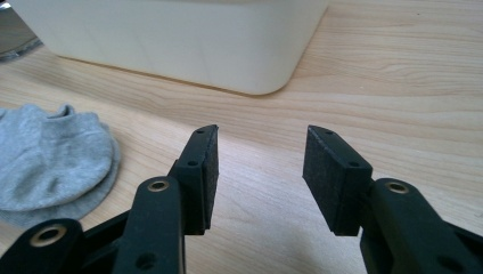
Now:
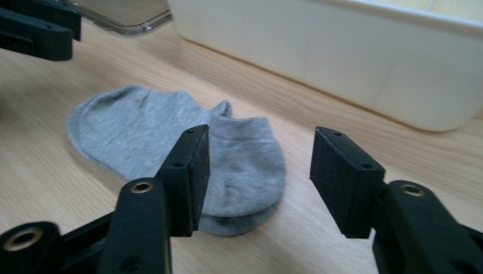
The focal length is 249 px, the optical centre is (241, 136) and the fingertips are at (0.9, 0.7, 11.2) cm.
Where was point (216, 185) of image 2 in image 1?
[42, 182]
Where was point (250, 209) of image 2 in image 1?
[68, 196]
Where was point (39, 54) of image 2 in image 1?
out of view
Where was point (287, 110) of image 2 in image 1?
[141, 103]
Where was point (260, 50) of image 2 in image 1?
[113, 52]
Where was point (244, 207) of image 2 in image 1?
[63, 196]
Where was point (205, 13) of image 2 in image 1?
[56, 26]
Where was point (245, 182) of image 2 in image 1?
[76, 174]
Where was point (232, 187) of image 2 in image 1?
[62, 182]
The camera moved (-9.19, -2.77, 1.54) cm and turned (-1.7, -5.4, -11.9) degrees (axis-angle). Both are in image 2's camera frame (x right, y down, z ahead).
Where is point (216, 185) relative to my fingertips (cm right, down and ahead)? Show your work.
In image 1: (42, 182)
Lens distortion: small
Without the rotation = (42, 182) rotated by (1.7, 5.4, 11.9) degrees = (74, 135)
Disparity in x = 74 − 216 = -142 px
Pixels from centre = 74 − 241 = -167 px
Depth = (focal length × move right − pixels from centre × move ahead) / disparity = (249 × (-9.19) − (-167) × 1.54) / (-142) = (-2288.31 − (-257.18)) / (-142) = -2031.13 / (-142) = 14.3 cm
Right of the camera = (x − centre x) × depth / focal length = (216 − 241) × 14.3 / 249 = -1.4 cm
Down from the camera = (y − centre y) × depth / focal length = (185 − 136) × 14.3 / 249 = 2.8 cm
From the fingertips = (right, down, depth) − fingertips = (-1.4, 2.8, 14.3) − (0.9, 0.7, 11.2) = (-2.3, 2.1, 3.1) cm
Between the fingers? no
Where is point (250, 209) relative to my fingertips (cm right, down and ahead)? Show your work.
In image 1: (68, 196)
Lens distortion: small
Without the rotation = (68, 196) rotated by (1.7, 5.4, 11.9) degrees = (94, 153)
Disparity in x = 94 − 250 = -156 px
Pixels from centre = 94 − 241 = -147 px
Depth = (focal length × move right − pixels from centre × move ahead) / disparity = (249 × (-9.19) − (-147) × 1.54) / (-156) = (-2288.31 − (-226.38)) / (-156) = -2061.93 / (-156) = 13.2 cm
Right of the camera = (x − centre x) × depth / focal length = (250 − 241) × 13.2 / 249 = 0.5 cm
Down from the camera = (y − centre y) × depth / focal length = (209 − 136) × 13.2 / 249 = 3.9 cm
From the fingertips = (right, down, depth) − fingertips = (0.5, 3.9, 13.2) − (0.9, 0.7, 11.2) = (-0.4, 3.2, 2.0) cm
Between the fingers? no
